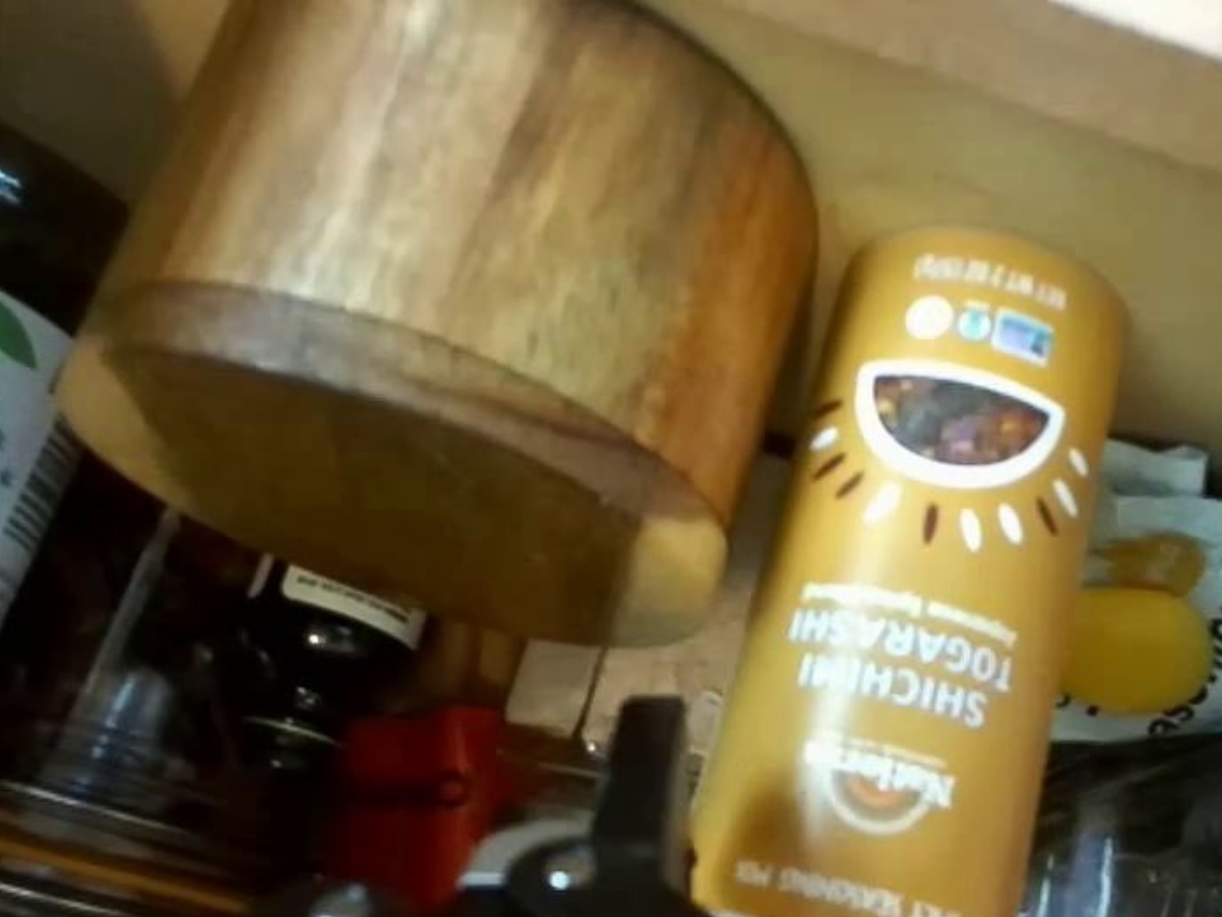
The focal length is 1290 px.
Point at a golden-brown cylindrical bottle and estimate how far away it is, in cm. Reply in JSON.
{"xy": [917, 585], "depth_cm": 18.2}
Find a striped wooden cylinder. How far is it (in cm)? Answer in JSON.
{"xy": [458, 265], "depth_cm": 15.6}
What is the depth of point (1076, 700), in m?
0.291
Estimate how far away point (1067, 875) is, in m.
0.339
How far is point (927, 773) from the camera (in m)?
0.176
